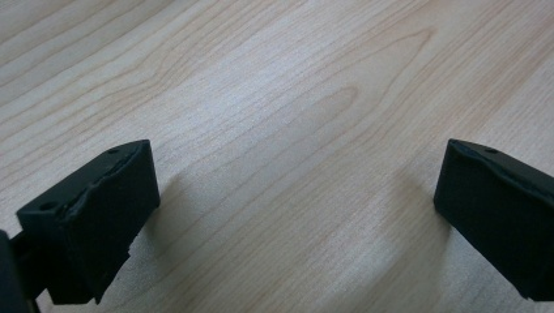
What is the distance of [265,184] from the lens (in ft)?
0.336

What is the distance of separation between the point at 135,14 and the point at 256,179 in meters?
0.098

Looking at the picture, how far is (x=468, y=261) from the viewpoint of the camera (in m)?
0.093

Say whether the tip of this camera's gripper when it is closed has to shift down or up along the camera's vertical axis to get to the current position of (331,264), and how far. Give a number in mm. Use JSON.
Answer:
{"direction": "down", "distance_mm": 33}

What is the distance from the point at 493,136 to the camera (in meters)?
0.111

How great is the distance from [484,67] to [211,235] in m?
0.134

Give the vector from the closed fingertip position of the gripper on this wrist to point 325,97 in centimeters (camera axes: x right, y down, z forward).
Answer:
(1.0, -2.6, 0.5)

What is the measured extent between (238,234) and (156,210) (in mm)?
30

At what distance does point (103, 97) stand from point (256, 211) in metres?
0.078

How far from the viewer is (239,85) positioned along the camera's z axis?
0.118m

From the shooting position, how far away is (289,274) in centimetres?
9.1

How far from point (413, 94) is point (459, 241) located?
0.195 feet

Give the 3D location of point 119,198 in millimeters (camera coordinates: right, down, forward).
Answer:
(-39, 10, 70)

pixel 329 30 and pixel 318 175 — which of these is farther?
pixel 329 30

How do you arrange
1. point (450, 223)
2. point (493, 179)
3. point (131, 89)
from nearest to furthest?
point (493, 179) → point (450, 223) → point (131, 89)

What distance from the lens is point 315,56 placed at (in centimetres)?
12.4

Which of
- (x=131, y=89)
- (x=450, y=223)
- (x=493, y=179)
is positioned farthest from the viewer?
(x=131, y=89)

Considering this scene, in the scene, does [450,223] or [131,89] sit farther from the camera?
[131,89]

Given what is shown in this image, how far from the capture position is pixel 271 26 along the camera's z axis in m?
0.129

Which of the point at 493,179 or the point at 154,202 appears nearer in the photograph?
the point at 493,179

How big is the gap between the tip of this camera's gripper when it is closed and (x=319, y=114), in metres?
0.020

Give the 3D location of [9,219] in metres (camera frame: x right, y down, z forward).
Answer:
(-0.091, 0.022, 0.096)

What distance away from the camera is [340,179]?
104 millimetres

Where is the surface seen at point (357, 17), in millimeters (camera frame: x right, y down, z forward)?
(38, -65, 132)

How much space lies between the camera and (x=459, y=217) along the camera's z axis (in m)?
0.078

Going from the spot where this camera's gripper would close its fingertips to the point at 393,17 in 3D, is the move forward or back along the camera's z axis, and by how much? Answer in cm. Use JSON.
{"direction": "forward", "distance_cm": 2.1}
